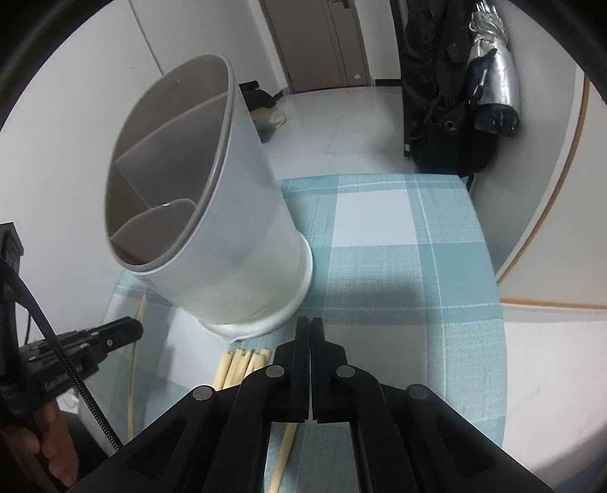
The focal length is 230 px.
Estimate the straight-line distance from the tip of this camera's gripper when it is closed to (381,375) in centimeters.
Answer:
5.7

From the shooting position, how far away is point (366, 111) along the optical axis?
4.400 feet

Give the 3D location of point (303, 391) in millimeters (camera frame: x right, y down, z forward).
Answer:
(-2, 43, 70)

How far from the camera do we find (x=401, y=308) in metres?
0.15

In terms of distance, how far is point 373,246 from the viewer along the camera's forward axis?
191mm

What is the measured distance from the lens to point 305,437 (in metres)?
0.12

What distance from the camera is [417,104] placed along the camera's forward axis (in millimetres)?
301

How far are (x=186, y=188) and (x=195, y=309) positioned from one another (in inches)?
2.99

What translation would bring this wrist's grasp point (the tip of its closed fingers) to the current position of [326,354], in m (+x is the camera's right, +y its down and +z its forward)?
(0.005, 0.000, -0.041)

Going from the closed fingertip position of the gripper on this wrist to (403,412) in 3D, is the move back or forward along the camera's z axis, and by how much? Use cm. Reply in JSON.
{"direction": "back", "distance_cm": 7.1}

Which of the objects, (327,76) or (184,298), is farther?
(327,76)

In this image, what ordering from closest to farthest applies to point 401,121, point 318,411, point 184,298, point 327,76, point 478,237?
point 318,411, point 184,298, point 478,237, point 401,121, point 327,76

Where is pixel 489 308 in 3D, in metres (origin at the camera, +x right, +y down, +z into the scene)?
(0.132, 0.033, 0.133)

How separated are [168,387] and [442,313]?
0.23m

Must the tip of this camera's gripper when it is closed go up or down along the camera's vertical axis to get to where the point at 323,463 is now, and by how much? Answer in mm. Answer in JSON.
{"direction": "down", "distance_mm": 88}

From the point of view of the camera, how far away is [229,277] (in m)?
0.11

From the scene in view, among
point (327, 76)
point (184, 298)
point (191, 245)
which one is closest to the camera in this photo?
point (191, 245)

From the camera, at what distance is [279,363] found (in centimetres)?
8.5

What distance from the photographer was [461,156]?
317 mm

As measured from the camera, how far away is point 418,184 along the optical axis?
22.3 cm

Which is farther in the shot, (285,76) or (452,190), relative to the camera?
(285,76)

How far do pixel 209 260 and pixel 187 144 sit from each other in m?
0.07

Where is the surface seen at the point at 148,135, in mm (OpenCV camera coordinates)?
(-96, -76, 99)

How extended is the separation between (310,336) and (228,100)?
11.0 cm

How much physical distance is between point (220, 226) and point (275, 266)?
51 mm

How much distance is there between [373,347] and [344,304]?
1.53 inches

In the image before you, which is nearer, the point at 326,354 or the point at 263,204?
the point at 326,354
